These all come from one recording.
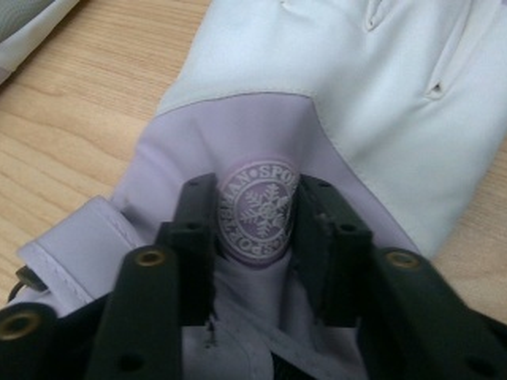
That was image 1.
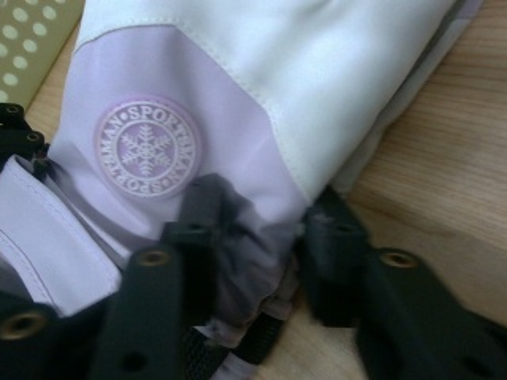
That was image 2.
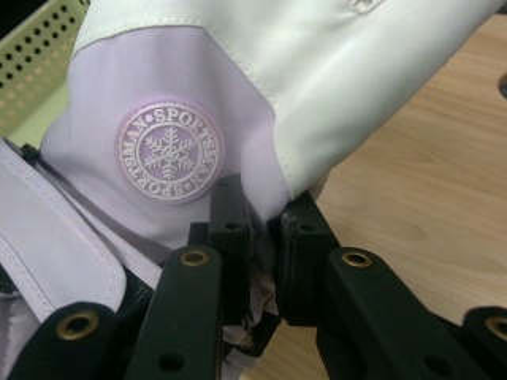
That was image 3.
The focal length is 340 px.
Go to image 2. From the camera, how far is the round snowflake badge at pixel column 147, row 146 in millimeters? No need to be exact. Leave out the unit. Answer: 96
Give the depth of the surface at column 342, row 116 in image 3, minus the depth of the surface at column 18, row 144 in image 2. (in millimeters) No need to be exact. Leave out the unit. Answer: -56
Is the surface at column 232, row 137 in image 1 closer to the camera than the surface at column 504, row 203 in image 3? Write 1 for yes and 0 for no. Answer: 1
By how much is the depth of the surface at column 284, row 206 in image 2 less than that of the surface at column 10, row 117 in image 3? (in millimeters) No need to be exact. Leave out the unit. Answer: 296
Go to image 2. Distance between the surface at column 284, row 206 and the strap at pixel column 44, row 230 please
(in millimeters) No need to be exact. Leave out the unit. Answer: 78
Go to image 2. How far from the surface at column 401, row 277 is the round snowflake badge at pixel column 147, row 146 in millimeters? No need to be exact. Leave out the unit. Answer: 71
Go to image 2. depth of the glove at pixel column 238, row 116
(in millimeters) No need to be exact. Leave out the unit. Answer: 94
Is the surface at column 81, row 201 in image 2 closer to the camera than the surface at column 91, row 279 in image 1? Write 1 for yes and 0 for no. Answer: 0
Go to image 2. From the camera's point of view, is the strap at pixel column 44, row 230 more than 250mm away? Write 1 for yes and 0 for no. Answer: 0
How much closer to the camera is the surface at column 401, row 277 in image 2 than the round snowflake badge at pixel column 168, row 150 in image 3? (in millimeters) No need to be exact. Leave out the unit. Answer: 21
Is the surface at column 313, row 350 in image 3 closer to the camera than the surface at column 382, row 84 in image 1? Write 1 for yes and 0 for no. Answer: 0
